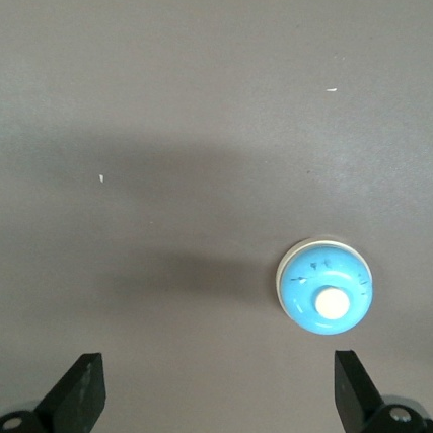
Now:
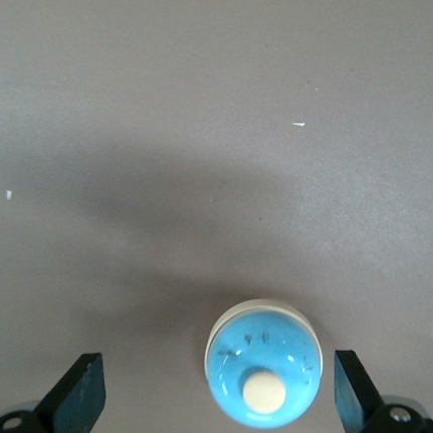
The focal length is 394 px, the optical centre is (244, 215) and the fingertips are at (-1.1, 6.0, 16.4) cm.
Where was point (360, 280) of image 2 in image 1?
[394, 212]
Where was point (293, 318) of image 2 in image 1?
[344, 248]
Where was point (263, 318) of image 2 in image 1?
[322, 250]
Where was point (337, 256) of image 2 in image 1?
[374, 194]
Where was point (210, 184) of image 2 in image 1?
[263, 148]
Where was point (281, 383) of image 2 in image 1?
[345, 295]
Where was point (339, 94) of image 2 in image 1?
[362, 60]
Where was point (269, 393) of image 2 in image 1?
[336, 304]
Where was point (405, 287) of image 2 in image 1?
[432, 213]
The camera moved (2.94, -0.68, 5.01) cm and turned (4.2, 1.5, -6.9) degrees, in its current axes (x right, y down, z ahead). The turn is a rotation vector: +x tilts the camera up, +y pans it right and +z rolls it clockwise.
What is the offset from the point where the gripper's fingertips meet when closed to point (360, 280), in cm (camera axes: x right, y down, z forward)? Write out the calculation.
In image 1: (394, 212)
Lens distortion: small
With the camera's turn undone = (394, 212) rotated by (-4.2, -1.5, 6.9) degrees = (380, 258)
Disparity in y = 258 - 280 = -22 px
Pixels from centre = 258 - 215 = 43 px
Depth = (focal length * move down - pixels from centre * move ahead) / disparity = (394 * (-0.68) - 43 * 5.01) / (-22) = (-267.92 - 215.43) / (-22) = -483.35 / (-22) = 22.0 cm
Right of the camera = (x - centre x) * depth / focal length = (360 - 244) * 22.0 / 394 = 6.5 cm
Down from the camera = (y - centre y) * depth / focal length = (280 - 215) * 22.0 / 394 = 3.6 cm
From the fingertips = (right, down, depth) - fingertips = (6.5, 3.6, 22.0) - (-1.1, 6.0, 16.4) = (7.6, -2.4, 5.6) cm
Would closing now pinch that exact spot? no
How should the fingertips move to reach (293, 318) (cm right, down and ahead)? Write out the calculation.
In image 1: (344, 248)
Lens distortion: small
With the camera's turn undone = (344, 248) rotated by (-4.2, -1.5, 6.9) degrees = (328, 288)
Disparity in x = 328 - 293 = 35 px
Pixels from centre = 328 - 244 = 84 px
Depth = (focal length * move right - pixels from centre * move ahead) / disparity = (394 * 2.94 - 84 * 5.01) / 35 = (1158.36 - 420.84) / 35 = 737.52 / 35 = 21.1 cm
Right of the camera = (x - centre x) * depth / focal length = (293 - 244) * 21.1 / 394 = 2.6 cm
Down from the camera = (y - centre y) * depth / focal length = (318 - 215) * 21.1 / 394 = 5.5 cm
From the fingertips = (right, down, depth) - fingertips = (2.6, 5.5, 21.1) - (-1.1, 6.0, 16.4) = (3.7, -0.5, 4.7) cm
Would closing now pinch that exact spot? no
